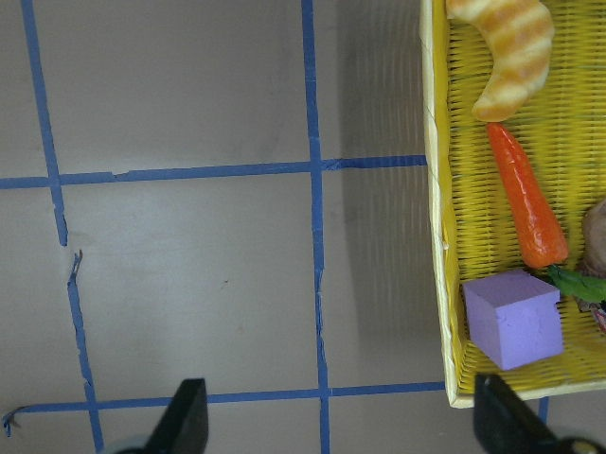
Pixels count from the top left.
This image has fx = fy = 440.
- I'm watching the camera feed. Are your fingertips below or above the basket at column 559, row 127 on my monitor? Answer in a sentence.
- In the shot, the fingertips are below the basket at column 559, row 127.
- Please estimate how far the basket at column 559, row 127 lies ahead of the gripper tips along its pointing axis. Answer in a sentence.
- Along the tool axis, the basket sits beyond the tool tip by 25.6 cm.
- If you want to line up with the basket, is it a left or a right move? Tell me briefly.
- Measured against the claw, the basket lies right.
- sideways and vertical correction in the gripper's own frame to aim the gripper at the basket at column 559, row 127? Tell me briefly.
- You'd move 22.2 cm right and 12.8 cm up.
